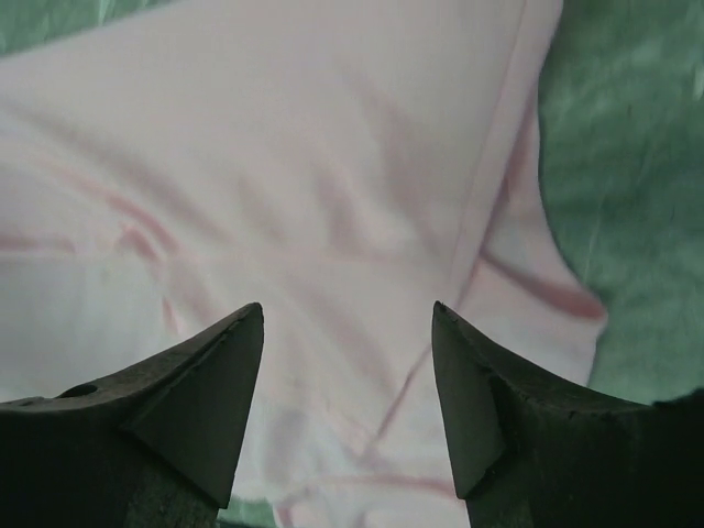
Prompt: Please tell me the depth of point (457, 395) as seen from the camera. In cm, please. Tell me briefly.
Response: It's about 11 cm away.

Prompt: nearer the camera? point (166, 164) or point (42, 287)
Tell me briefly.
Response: Point (166, 164) is closest.

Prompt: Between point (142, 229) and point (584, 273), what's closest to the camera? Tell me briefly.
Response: That would be point (584, 273).

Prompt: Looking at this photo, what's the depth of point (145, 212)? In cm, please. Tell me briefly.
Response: I'd say 26 cm.

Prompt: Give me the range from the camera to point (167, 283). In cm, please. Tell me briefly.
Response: Roughly 27 cm from the viewpoint.

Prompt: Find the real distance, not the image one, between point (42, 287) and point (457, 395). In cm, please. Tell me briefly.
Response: My estimate is 34 cm.

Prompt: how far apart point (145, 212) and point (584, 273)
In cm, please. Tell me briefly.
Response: Straight line: 24 cm.

